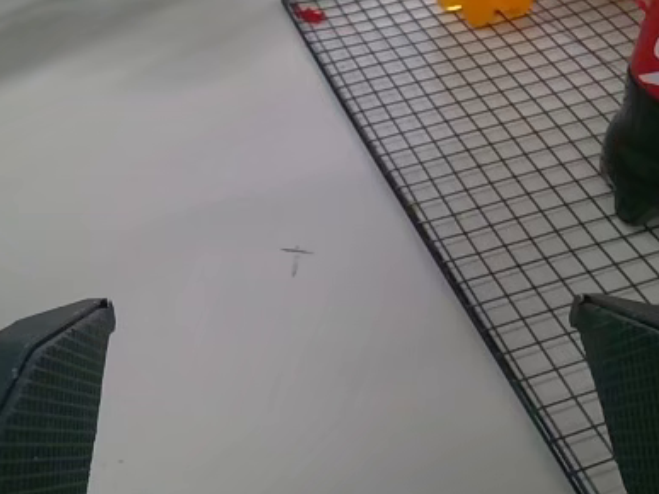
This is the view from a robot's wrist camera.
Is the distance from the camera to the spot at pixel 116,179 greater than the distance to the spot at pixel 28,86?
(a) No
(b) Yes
a
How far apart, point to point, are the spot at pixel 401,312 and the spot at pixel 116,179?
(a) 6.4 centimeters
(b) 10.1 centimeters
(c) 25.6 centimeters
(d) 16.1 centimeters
d
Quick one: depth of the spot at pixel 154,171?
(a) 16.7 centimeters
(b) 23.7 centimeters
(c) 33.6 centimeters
c
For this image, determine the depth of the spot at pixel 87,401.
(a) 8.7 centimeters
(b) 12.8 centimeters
a
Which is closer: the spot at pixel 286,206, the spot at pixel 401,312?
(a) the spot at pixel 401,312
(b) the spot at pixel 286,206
a
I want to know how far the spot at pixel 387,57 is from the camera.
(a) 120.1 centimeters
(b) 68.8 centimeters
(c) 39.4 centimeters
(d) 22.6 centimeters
c
